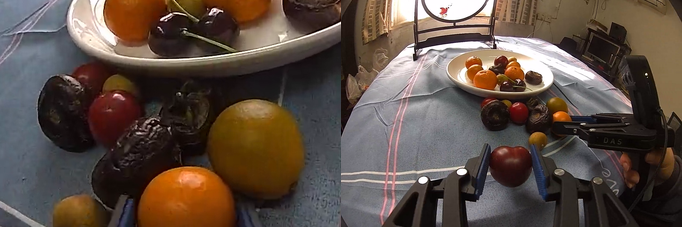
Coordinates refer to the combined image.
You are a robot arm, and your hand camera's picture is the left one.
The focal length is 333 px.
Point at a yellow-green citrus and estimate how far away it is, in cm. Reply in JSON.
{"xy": [255, 149], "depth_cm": 11.9}
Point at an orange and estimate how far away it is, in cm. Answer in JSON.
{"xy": [185, 216], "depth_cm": 11.0}
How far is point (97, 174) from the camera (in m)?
0.13
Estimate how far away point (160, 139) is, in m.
0.13
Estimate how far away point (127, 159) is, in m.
0.13
